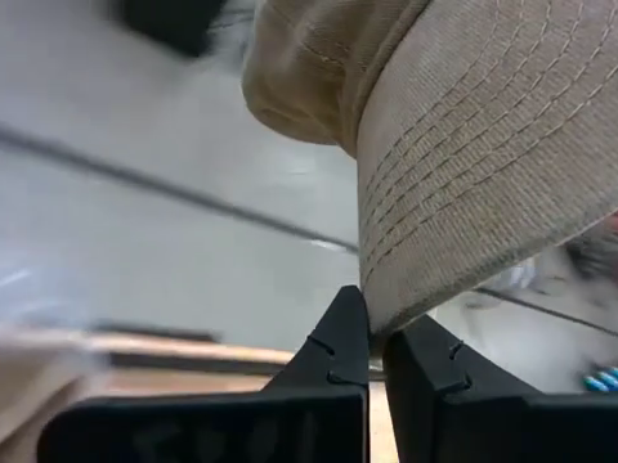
**Estimate the camera's range to point (540, 315).**
That's 3.86 m.

**Is the stitched brim near (489, 167) or point (354, 205) the nearer one?**
The stitched brim near (489, 167) is closer to the camera.

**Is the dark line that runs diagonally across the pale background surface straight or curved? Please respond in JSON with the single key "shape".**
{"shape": "straight"}

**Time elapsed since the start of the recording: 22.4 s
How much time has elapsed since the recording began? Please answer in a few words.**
22.4 seconds

**distance camera point (336, 220)**
I'd estimate 2.76 m.

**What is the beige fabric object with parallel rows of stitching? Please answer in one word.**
Cap

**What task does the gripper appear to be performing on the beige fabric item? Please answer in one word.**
Grasping

